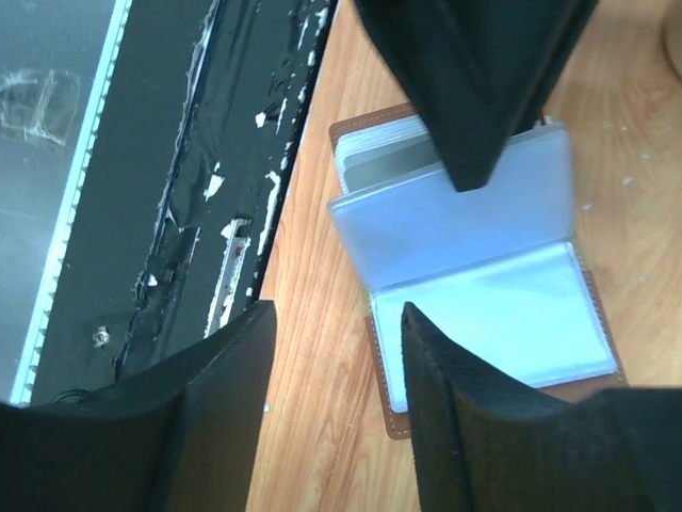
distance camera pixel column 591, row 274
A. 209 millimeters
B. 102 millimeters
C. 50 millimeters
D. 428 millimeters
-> A
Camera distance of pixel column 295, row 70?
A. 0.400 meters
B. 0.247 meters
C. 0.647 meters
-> B
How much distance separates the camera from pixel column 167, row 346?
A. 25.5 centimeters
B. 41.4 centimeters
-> A
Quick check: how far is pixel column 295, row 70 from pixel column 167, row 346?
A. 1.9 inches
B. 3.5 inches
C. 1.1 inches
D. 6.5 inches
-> D
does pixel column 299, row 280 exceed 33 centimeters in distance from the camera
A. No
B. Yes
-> A
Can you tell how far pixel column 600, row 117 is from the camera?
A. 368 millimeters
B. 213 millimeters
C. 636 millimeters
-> B
